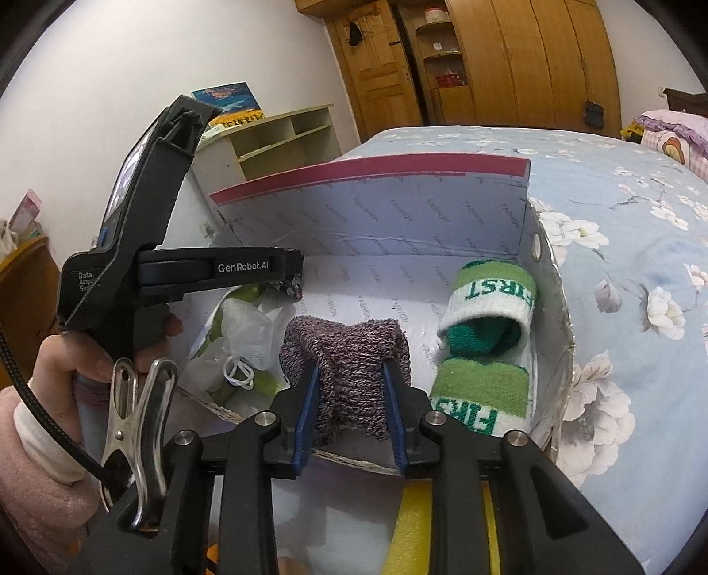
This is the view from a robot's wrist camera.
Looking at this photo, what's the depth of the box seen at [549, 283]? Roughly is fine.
Around 5 in.

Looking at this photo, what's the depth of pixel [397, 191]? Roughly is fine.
Around 7 in.

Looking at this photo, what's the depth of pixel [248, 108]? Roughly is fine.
Around 56 in.

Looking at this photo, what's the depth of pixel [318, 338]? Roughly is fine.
Around 5 in.

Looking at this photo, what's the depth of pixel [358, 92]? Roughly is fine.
Around 103 in.

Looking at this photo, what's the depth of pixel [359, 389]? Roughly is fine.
Around 4 in.

